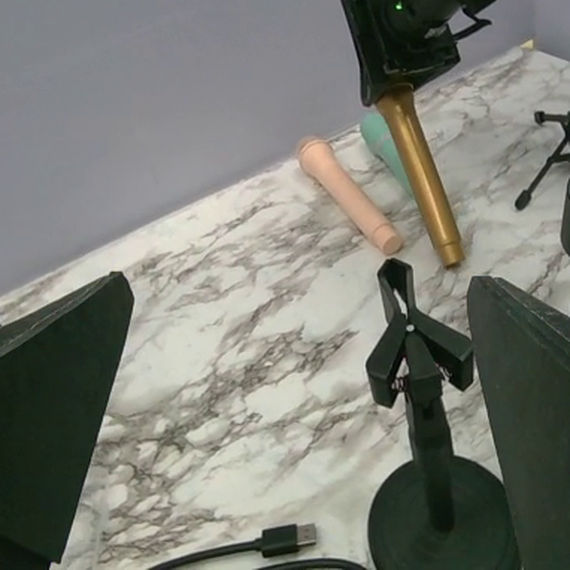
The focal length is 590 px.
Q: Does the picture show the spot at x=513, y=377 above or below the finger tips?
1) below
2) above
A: 1
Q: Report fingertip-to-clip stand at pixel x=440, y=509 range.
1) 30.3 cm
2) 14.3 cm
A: 1
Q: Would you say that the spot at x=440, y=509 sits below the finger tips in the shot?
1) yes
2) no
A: 1
